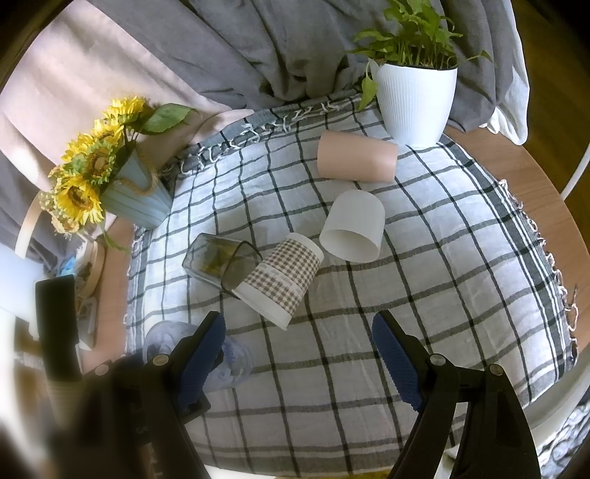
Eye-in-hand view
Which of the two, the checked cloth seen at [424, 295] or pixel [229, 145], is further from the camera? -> pixel [229, 145]
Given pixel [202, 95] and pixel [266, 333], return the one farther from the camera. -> pixel [202, 95]
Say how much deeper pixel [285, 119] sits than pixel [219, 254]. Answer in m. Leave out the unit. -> 0.151
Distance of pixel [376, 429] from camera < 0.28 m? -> yes
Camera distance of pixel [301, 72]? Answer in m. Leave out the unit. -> 0.331
